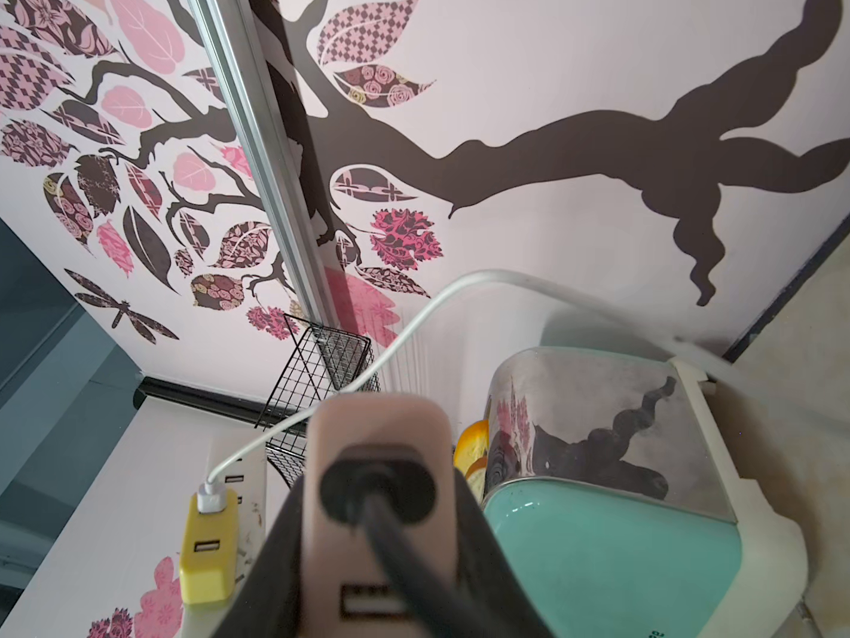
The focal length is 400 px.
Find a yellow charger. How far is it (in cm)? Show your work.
Pixel: (207, 564)
Opposite edges: (182, 544), (236, 548)
Span in pixels = √((236 - 182)² + (548 - 544)²) = 54 px
True span ≈ 2.9 cm
Distance = focal length · true span / span in pixels = 400 · 2.9 / 54 = 21.5 cm
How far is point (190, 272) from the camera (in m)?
0.596
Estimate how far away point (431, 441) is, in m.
0.069
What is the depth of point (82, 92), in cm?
42.9
